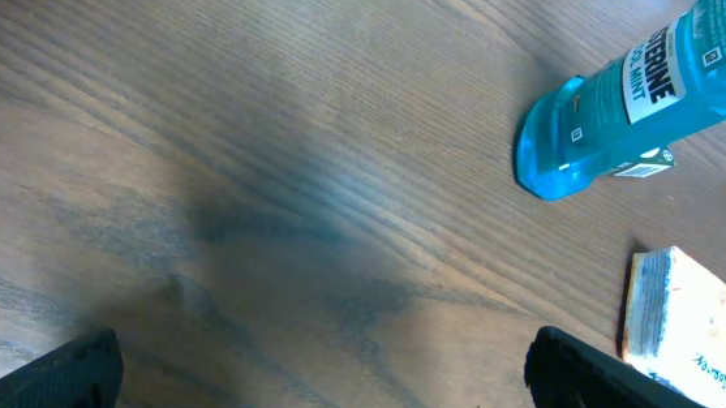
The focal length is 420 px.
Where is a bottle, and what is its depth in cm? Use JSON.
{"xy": [660, 94], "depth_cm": 17.8}
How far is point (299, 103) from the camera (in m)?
0.214
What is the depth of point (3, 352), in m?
0.142
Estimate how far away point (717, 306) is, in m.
0.235
